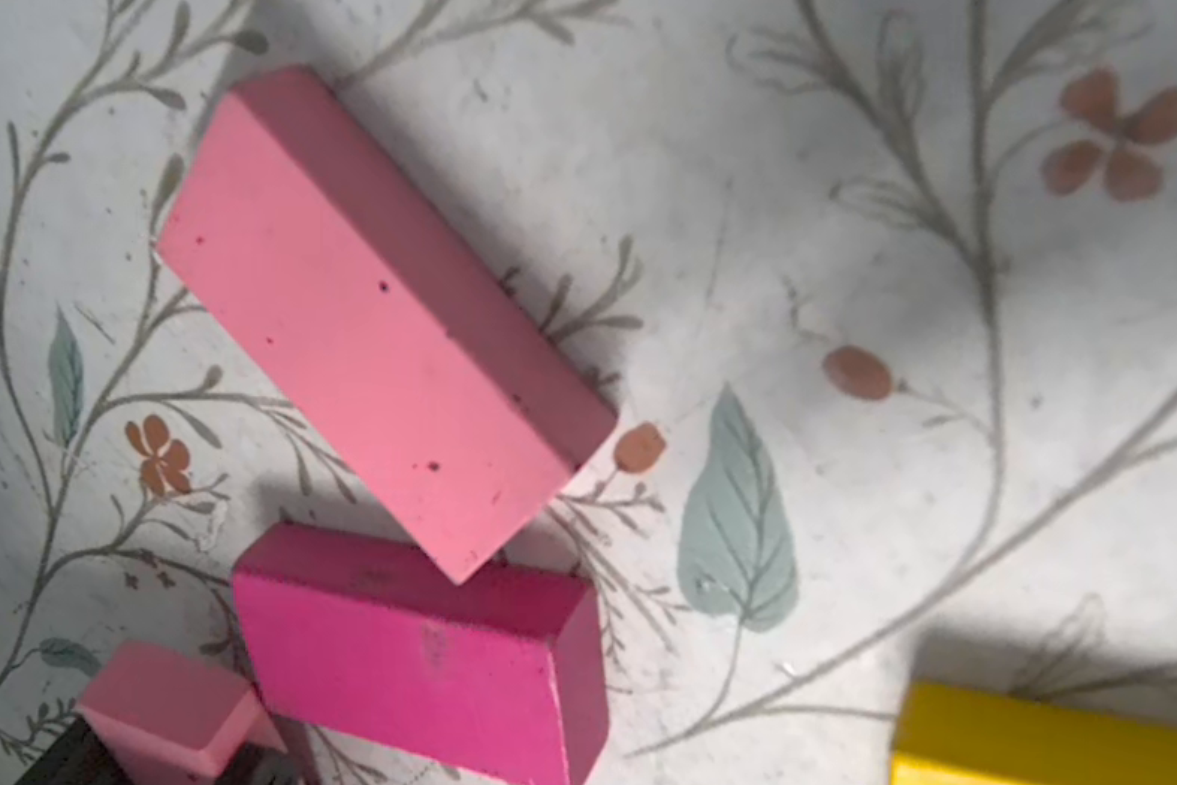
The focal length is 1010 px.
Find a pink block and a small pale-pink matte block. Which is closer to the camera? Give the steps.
Pink block: pixel (305, 239), depth ≈ 12.6 cm
Small pale-pink matte block: pixel (156, 737), depth ≈ 17.1 cm
Comparison: 12.6 < 17.1
Closer to the camera: pink block
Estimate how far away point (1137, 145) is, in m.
0.095
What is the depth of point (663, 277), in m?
0.123
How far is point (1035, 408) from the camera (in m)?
0.110
